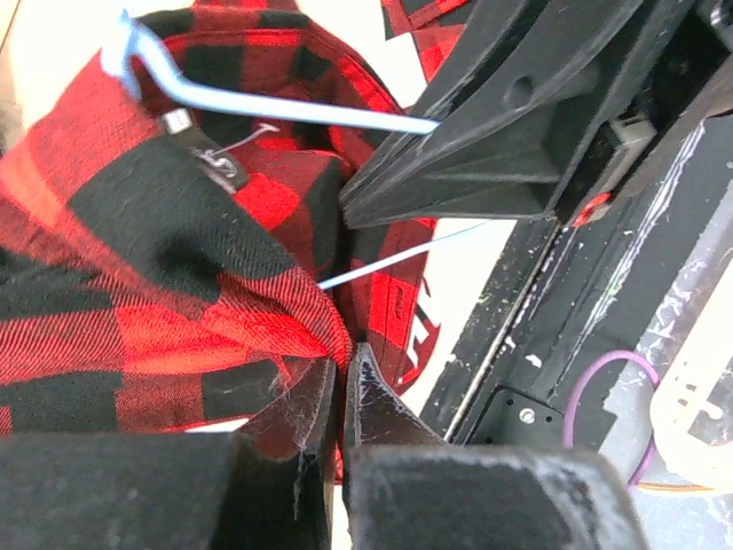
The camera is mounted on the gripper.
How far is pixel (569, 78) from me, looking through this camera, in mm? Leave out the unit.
116
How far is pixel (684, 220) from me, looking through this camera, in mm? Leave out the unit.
375
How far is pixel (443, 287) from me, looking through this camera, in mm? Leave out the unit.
387
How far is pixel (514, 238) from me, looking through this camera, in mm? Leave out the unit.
387
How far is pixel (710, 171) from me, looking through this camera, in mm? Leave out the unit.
369
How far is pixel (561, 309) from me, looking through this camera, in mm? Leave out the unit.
390
